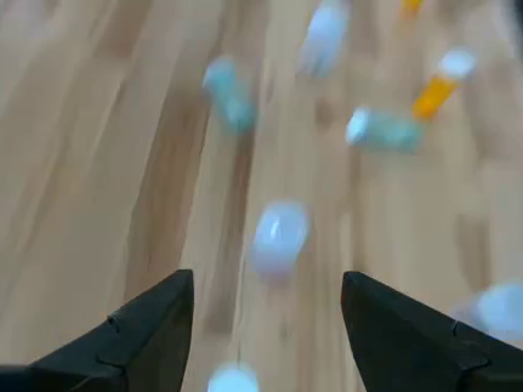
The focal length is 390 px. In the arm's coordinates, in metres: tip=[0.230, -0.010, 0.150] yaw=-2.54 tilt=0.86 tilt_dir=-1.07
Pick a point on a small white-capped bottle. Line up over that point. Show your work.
Small white-capped bottle: at (283, 222)
Spot straight below the gripper: (224, 376)
Error right in the picture ≈ 0.032 m
Error up in the picture ≈ 0.085 m
Picture right, in the arm's axes = (cos(yaw), sin(yaw)) = (cos(-2.54), sin(-2.54)) = (-0.824, -0.566)
Picture up, in the arm's axes = (-sin(yaw), cos(yaw)) = (0.566, -0.824)
Move = error right × picture right + error up × picture up = 0.032 × (-0.824, -0.566) + 0.085 × (0.566, -0.824) = (0.022, -0.088) m
New position = tip + move = (0.230, -0.010) + (0.022, -0.088) = (0.252, -0.098) m
Distance to move = √(0.022² + (-0.088)²) = 0.091 m
Already lined up (within 0.02 m)? 0.091 ≥ 0.02, so no
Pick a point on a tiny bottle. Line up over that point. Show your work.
Tiny bottle: at (459, 61)
Spot straight below the gripper: (224, 376)
Error right in the picture ≈ 0.204 m
Error up in the picture ≈ 0.262 m
Picture right, in the arm's axes = (cos(yaw), sin(yaw)) = (cos(-2.54), sin(-2.54)) = (-0.824, -0.566)
Picture up, in the arm's axes = (-sin(yaw), cos(yaw)) = (0.566, -0.824)
Move = error right × picture right + error up × picture up = 0.204 × (-0.824, -0.566) + 0.262 × (0.566, -0.824) = (-0.020, -0.331) m
New position = tip + move = (0.230, -0.010) + (-0.020, -0.331) = (0.210, -0.341) m
Distance to move = √((-0.020)² + (-0.331)²) = 0.332 m
Already lined up (within 0.02 m)? 0.332 ≥ 0.02, so no
